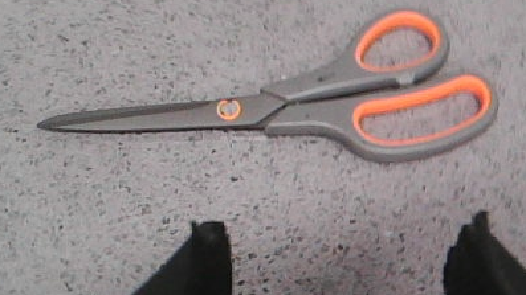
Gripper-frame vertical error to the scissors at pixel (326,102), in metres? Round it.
Go 0.04 metres down.
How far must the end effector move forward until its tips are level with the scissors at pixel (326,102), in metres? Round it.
0.17 metres in the pointing direction.
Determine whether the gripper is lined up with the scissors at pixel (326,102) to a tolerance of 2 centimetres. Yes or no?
no
